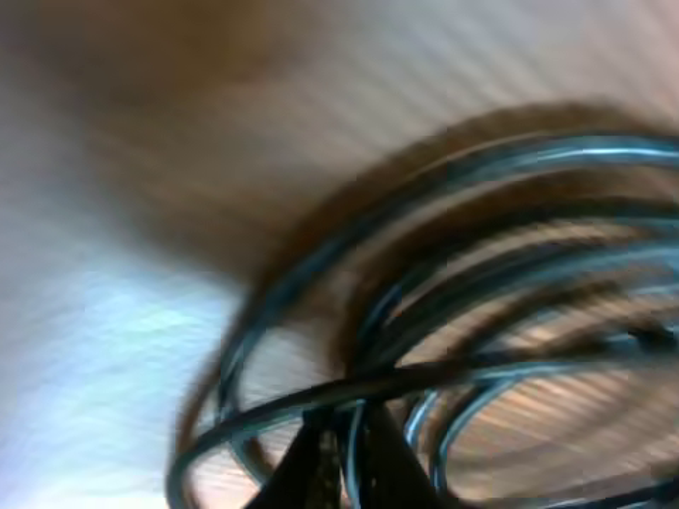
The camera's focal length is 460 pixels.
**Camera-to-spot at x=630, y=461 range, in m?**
0.141 meters

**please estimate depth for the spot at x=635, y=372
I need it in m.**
0.115 meters

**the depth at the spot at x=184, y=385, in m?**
0.097 meters

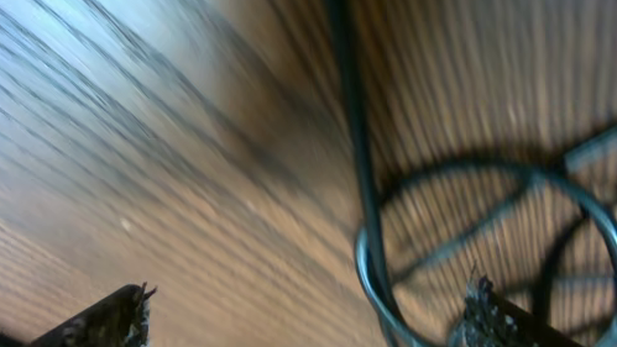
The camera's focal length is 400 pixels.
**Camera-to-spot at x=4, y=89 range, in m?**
0.099 meters

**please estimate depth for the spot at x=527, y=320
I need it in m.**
0.075 meters

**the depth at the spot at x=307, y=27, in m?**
0.086 meters

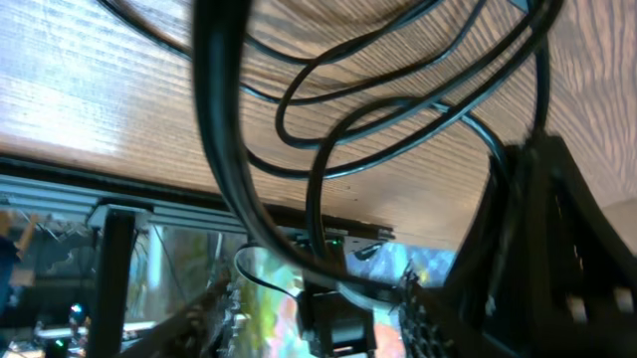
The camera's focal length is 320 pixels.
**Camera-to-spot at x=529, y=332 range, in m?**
0.101 meters

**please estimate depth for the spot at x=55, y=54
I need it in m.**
0.172 meters

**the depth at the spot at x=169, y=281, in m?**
1.417 meters

